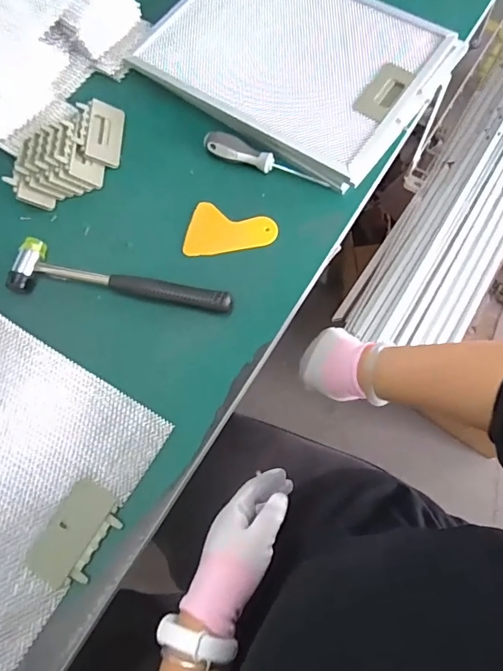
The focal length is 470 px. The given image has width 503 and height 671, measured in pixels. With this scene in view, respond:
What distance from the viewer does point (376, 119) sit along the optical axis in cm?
53.2

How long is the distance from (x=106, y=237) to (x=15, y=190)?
0.114 m

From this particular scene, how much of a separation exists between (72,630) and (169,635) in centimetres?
8.6

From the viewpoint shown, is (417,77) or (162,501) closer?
(162,501)

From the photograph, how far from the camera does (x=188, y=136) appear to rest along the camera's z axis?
586mm

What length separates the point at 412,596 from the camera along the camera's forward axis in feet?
0.870

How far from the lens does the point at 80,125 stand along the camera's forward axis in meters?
0.567

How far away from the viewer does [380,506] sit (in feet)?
1.719

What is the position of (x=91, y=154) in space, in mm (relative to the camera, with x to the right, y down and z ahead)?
(-191, -217, 564)

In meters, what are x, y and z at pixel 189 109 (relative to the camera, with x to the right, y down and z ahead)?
(-0.079, -0.288, 0.594)

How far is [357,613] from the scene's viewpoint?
0.275 metres

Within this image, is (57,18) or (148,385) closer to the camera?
(148,385)

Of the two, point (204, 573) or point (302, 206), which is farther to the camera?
point (302, 206)

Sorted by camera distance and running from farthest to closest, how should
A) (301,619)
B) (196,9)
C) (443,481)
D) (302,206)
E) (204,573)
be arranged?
(443,481)
(196,9)
(302,206)
(204,573)
(301,619)

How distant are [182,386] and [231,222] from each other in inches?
7.81

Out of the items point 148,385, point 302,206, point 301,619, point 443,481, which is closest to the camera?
point 301,619

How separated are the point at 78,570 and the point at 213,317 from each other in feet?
0.881

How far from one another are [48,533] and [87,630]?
9.1cm

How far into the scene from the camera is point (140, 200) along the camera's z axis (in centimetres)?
56.5

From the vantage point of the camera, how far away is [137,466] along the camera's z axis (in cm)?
46.0

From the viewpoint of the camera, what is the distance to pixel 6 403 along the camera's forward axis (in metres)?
0.483

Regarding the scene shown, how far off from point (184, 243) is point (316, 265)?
0.500 ft

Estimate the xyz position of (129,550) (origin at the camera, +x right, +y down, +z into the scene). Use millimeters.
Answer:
(-111, 197, 436)
